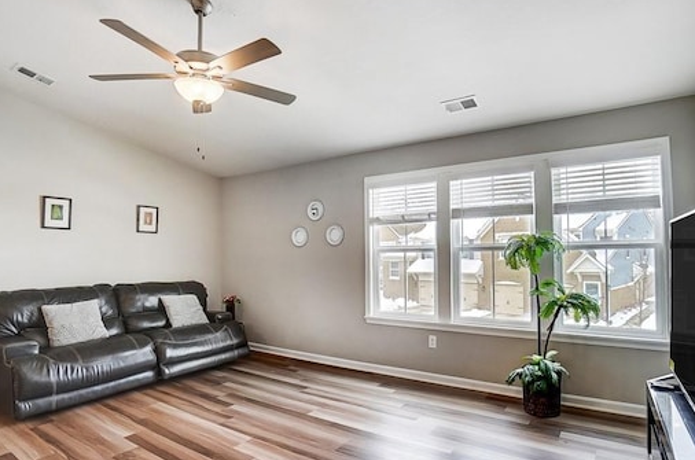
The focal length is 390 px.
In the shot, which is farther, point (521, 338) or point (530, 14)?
point (521, 338)

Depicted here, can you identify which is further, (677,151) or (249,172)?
(249,172)

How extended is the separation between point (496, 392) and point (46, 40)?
4931 mm

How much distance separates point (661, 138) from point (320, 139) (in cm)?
313

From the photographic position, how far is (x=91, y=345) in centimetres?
376

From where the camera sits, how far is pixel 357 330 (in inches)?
180

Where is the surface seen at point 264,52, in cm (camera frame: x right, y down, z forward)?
(-44, -95, 220)

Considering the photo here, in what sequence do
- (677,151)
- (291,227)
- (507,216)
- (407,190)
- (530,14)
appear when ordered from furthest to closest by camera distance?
(291,227) → (407,190) → (507,216) → (677,151) → (530,14)

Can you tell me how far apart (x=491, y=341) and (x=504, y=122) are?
2.06 meters

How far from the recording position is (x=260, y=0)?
2569 mm

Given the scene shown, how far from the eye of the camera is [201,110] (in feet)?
8.57

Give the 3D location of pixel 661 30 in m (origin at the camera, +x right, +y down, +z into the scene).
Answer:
(1.88, -1.18, 2.33)

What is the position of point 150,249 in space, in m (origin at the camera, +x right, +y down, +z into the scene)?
(-2.63, 0.28, 5.35)

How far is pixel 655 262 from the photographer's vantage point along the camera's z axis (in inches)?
117

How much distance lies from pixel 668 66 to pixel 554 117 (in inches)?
35.4

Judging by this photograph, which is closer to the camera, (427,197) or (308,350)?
(427,197)

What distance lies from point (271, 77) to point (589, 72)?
2.42 meters

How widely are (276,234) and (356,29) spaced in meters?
3.29

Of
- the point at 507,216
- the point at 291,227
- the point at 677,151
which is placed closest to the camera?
the point at 677,151

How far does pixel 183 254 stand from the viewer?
5726 mm

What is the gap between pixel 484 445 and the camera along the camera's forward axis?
2.58 meters

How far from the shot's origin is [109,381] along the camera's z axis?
3695mm

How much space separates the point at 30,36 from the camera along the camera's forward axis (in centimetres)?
337
